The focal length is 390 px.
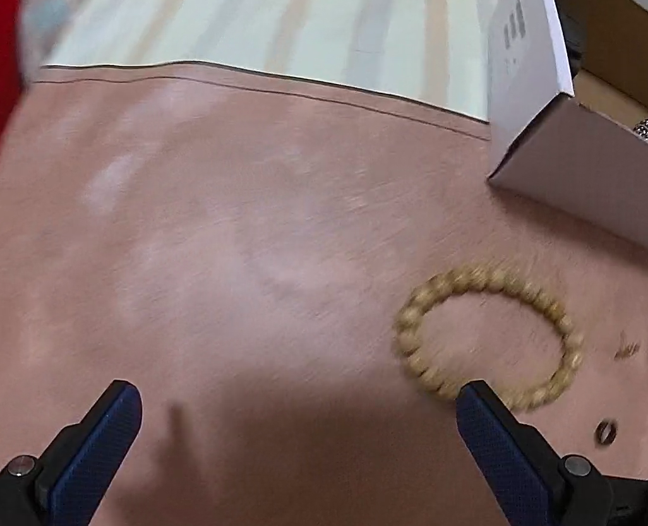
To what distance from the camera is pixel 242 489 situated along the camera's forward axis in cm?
12.9

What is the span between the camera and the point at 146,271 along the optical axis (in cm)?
14.7

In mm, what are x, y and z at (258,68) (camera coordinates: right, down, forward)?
(-31, -97, 174)

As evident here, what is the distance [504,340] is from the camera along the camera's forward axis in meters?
0.15

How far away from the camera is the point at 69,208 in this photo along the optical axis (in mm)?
152

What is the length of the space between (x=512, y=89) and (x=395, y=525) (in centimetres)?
18.7

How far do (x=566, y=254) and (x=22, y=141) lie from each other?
290mm

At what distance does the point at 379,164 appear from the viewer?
0.16 m

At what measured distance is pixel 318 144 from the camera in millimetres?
164

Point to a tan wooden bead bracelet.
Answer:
[487,338]

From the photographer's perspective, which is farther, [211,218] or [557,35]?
[211,218]

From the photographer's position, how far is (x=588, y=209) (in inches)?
5.96

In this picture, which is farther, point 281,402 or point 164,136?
point 164,136

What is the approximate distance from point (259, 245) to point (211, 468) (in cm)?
9.1

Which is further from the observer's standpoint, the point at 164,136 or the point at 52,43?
the point at 52,43

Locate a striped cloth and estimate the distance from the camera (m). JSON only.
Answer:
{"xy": [295, 13], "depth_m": 0.185}

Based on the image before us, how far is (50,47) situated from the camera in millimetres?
195

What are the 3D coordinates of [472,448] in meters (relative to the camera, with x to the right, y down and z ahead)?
(0.044, 0.053, 0.097)

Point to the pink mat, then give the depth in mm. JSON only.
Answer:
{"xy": [232, 253], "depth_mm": 151}

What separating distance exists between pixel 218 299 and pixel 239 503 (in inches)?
3.24
